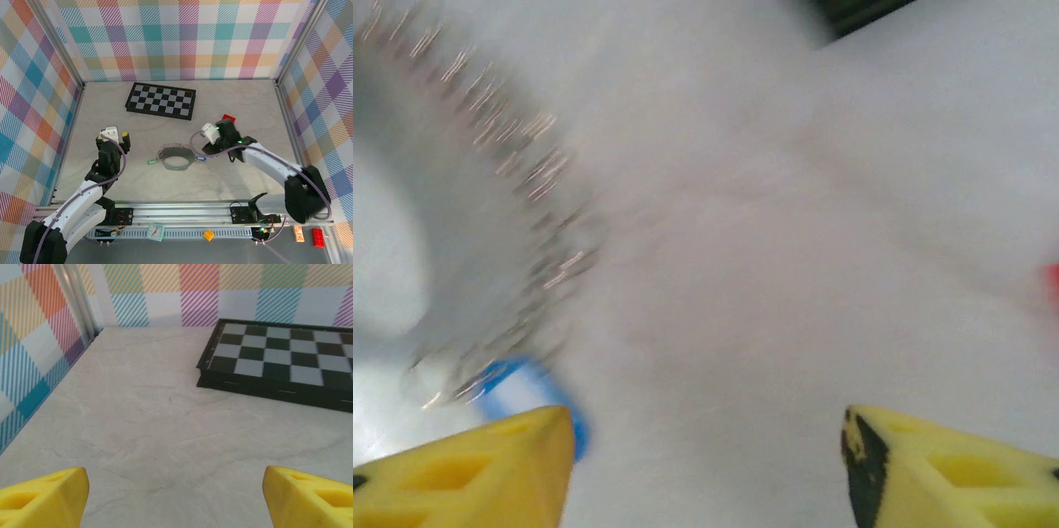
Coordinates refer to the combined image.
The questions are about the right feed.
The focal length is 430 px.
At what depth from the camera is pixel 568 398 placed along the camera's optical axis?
17.5 centimetres

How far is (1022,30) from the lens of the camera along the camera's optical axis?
0.249 meters

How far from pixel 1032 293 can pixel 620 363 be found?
204mm

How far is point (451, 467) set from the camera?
0.072m

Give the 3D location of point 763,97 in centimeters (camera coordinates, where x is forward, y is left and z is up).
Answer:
(21.6, -3.1, 8.4)

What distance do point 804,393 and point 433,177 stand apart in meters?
0.185

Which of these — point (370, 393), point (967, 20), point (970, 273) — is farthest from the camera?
point (967, 20)

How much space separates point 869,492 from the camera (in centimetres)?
7.9

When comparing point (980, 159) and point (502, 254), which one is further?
point (980, 159)

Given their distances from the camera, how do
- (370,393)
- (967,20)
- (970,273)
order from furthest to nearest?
(967,20) → (970,273) → (370,393)

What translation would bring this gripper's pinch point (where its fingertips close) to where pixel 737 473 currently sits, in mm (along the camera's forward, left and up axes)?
(85, -14, -51)

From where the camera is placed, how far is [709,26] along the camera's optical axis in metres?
0.220

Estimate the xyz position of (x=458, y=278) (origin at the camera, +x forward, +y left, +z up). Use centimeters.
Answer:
(17.8, 10.0, -0.6)

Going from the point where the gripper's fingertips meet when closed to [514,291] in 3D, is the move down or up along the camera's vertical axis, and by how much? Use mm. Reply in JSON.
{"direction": "up", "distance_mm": 24}

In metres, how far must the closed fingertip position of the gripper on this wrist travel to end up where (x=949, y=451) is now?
0.046

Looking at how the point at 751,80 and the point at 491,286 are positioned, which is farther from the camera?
the point at 751,80

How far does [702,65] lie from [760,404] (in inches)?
6.46

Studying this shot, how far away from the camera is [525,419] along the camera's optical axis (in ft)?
0.273

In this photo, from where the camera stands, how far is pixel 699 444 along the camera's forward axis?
0.584ft

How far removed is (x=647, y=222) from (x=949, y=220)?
15.1 cm

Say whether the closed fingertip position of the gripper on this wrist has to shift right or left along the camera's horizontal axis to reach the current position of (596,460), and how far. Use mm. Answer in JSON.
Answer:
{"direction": "left", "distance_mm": 43}

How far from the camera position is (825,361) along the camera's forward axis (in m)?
0.193

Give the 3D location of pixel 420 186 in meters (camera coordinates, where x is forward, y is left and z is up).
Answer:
(0.184, 0.120, 0.034)

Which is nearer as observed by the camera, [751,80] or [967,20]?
[751,80]

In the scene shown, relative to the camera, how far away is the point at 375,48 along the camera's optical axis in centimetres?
19.3

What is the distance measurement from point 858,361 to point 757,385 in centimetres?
4.8

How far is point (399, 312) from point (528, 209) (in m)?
0.065
